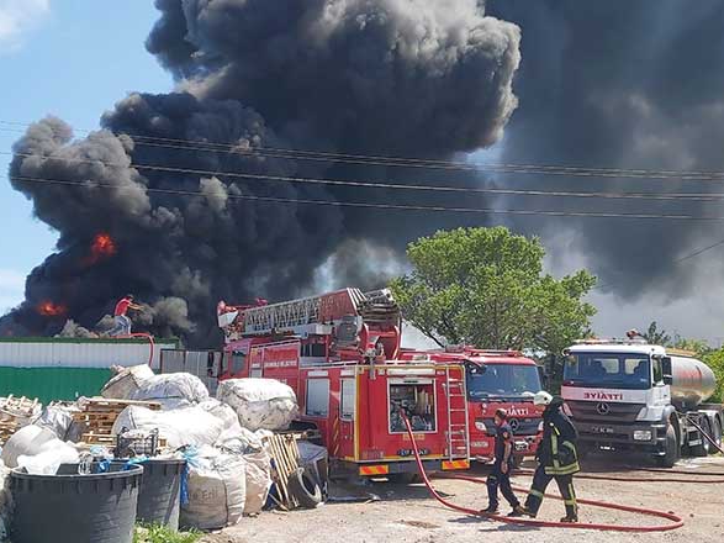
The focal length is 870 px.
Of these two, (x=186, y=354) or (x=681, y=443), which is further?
(x=186, y=354)

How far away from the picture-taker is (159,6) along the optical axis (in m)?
53.2

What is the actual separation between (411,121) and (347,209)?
224 inches

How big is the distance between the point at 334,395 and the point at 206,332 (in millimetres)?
25751

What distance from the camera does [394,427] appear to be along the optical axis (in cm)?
1318

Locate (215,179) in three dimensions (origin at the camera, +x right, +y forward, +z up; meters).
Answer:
(-6.60, 38.87, 4.13)

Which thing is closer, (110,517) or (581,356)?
(110,517)

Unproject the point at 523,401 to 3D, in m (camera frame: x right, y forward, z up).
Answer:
(2.93, 15.99, -2.36)

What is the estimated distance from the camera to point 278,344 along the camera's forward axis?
53.0 feet

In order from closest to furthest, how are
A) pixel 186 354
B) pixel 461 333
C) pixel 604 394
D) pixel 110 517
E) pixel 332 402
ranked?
pixel 110 517 < pixel 332 402 < pixel 604 394 < pixel 186 354 < pixel 461 333

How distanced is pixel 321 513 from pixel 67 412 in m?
3.90

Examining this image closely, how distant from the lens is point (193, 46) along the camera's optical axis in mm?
52722

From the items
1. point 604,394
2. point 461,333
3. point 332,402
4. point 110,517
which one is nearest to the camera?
point 110,517

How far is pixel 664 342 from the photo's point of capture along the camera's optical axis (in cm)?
6310

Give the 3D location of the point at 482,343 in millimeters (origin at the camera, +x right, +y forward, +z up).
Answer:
(4852, 35362, -2904)

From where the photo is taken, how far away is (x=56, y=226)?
122 feet

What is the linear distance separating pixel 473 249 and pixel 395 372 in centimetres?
2464

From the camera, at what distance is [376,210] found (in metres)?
46.9

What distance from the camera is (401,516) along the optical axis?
439 inches

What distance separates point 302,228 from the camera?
42687 millimetres

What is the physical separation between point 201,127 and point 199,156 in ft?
4.22

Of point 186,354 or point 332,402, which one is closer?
point 332,402

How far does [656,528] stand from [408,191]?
37467 millimetres
